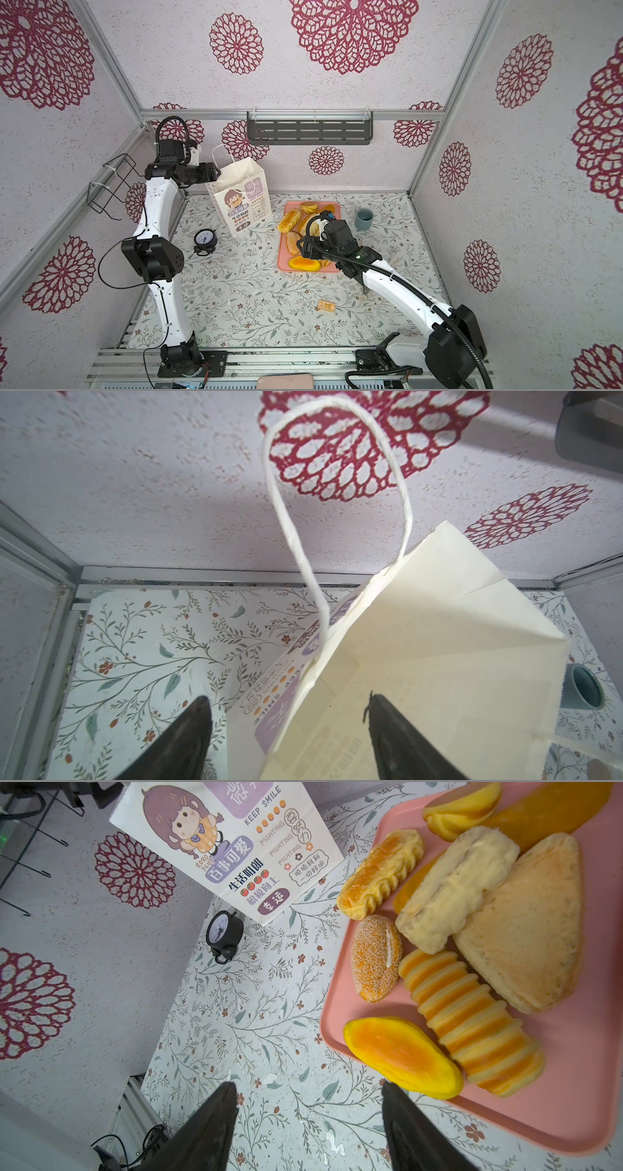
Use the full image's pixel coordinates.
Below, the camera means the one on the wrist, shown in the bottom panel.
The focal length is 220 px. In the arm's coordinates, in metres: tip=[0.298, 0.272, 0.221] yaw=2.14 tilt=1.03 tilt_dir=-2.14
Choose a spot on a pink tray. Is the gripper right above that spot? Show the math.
Pink tray: at (555, 1112)
Going straight down, the gripper lands at: (407, 1082)
Offset right in the image ≈ 0.113 m
Offset up in the image ≈ -0.020 m
Image right, in the arm's axes = (cos(yaw), sin(yaw)) = (cos(2.14), sin(2.14)) = (-0.539, 0.842)
Image up, in the arm's axes = (-sin(yaw), cos(yaw)) = (-0.842, -0.539)
Move = offset right × image right + offset up × image up = 0.113 × (-0.539, 0.842) + (-0.020) × (-0.842, -0.539) = (-0.044, 0.106) m
New position = tip + move = (0.298, 0.272) + (-0.044, 0.106) = (0.254, 0.378) m
Length of the move = √((-0.044)² + 0.106²) = 0.115 m
Lined up (within 0.02 m)? 0.115 ≥ 0.02, so no
